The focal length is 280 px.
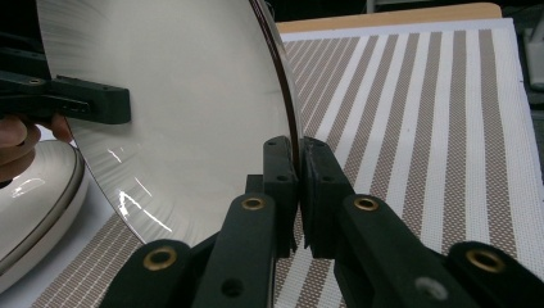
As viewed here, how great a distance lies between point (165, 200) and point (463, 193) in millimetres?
193

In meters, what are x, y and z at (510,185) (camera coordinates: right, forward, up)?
(0.150, 0.174, -0.020)

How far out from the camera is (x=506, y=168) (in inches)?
7.18

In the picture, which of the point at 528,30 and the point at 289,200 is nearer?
the point at 289,200

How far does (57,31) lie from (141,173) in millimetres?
96

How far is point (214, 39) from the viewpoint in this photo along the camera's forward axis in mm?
121

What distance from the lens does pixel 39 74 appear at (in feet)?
0.60

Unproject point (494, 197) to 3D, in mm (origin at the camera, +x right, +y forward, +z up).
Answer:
(138, 171, -27)

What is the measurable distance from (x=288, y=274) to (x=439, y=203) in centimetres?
10.6

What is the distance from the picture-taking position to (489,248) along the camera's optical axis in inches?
2.28

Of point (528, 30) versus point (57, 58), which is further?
point (528, 30)

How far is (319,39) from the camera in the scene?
388 millimetres

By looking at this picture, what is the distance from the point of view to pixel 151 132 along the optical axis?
179 mm

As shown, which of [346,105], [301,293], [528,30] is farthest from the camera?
[528,30]

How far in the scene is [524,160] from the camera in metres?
0.18

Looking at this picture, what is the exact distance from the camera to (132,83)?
6.80 inches

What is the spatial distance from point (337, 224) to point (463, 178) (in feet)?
0.51

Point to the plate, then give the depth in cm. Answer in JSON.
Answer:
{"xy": [178, 110], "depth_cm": 16.3}
